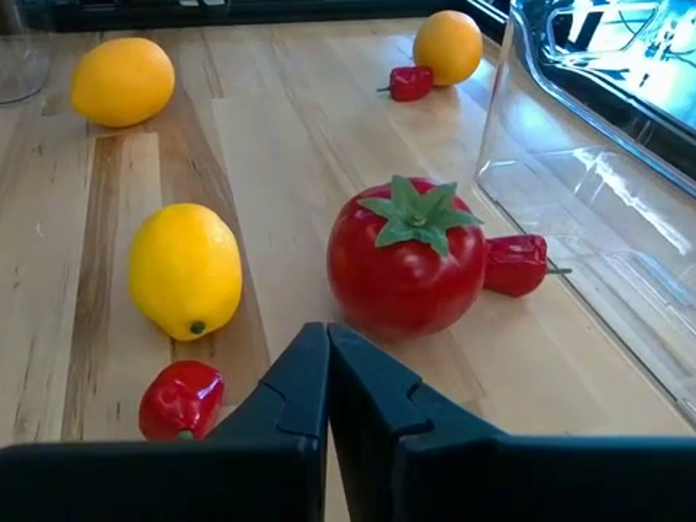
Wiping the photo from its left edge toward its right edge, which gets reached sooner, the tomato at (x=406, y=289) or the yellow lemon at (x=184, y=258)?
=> The yellow lemon
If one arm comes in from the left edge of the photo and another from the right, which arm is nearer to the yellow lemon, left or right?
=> Left
